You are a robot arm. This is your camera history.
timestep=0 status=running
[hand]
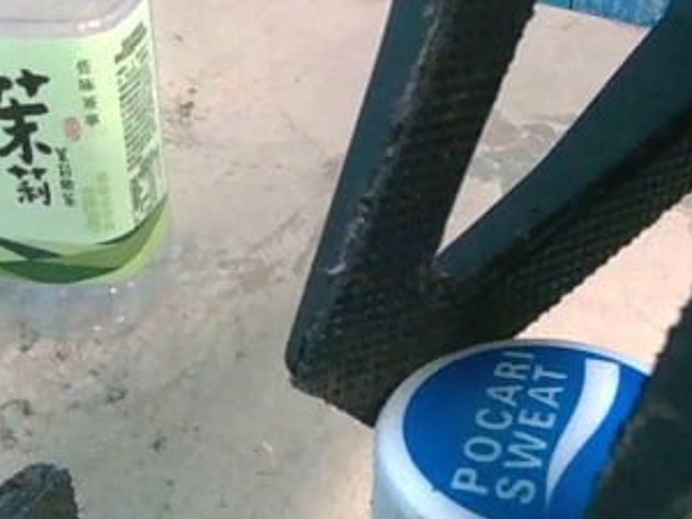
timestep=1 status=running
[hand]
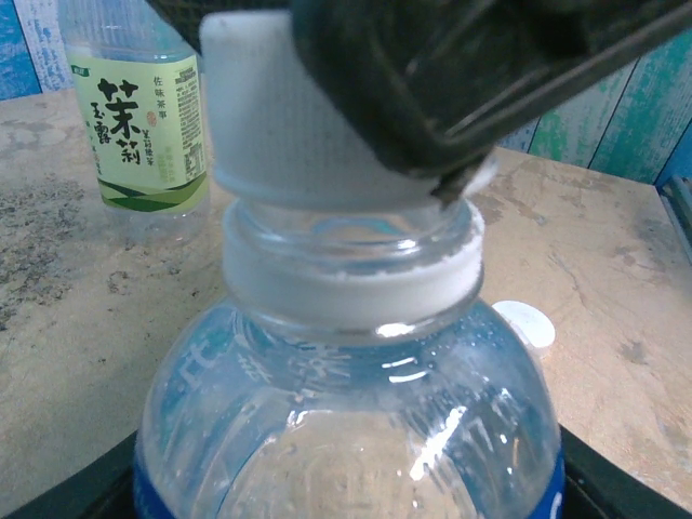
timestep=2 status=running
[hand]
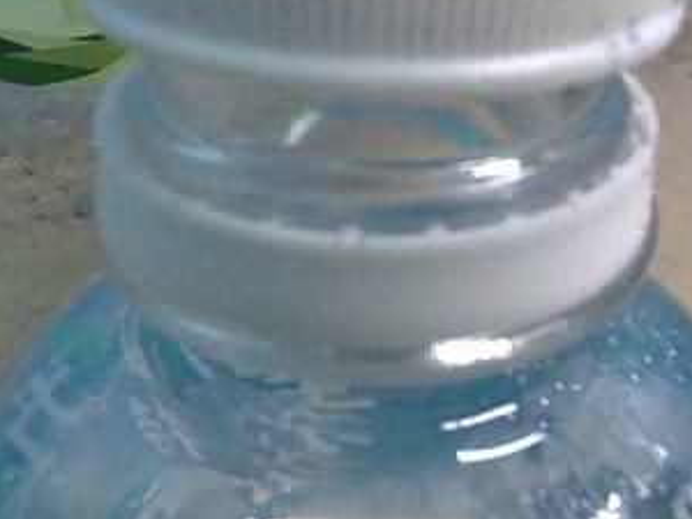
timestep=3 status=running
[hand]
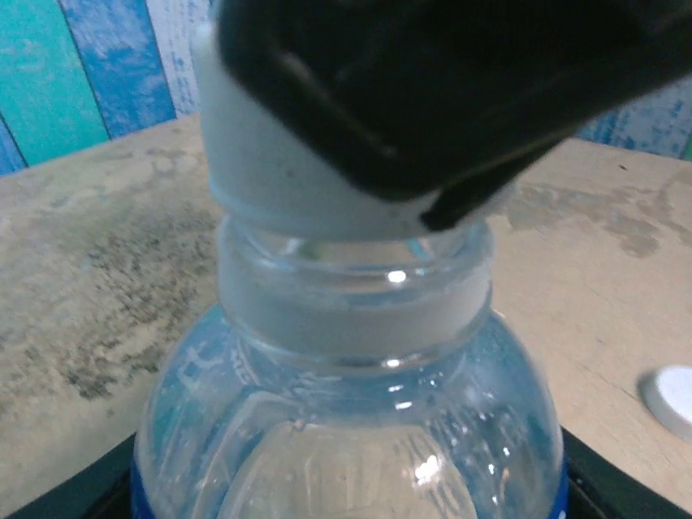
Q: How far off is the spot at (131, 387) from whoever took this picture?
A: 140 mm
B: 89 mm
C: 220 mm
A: C
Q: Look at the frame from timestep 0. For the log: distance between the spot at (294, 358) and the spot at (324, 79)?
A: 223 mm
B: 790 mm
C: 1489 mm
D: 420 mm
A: D
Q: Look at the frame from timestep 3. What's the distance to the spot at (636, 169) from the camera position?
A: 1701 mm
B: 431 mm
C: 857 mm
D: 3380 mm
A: B
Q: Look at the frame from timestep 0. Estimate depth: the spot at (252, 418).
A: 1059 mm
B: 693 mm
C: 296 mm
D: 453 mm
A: C
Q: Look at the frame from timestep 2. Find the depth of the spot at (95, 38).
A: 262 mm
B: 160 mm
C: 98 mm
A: A
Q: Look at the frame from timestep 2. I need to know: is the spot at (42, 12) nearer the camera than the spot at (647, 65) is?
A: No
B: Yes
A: B
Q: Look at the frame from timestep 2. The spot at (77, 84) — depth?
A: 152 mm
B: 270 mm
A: B
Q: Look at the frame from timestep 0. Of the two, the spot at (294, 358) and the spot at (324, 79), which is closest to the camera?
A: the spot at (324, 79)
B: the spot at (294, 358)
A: B
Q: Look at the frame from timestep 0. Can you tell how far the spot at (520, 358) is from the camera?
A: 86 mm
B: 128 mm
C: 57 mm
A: A
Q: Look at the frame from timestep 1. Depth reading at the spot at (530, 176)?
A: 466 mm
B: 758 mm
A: A
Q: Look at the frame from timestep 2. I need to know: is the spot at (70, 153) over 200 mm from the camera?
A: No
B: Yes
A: B
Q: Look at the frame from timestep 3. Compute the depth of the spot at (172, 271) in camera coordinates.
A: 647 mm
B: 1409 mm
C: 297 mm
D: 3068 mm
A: C
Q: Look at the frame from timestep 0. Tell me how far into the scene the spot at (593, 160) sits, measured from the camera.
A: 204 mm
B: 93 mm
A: B
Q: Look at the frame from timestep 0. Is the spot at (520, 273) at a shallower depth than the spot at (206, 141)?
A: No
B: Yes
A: B
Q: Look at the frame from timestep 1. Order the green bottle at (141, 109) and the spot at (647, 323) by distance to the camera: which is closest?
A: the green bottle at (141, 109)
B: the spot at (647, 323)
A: A
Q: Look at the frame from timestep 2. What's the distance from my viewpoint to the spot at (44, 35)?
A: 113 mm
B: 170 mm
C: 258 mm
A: C
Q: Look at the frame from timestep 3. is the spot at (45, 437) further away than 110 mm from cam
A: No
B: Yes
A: B
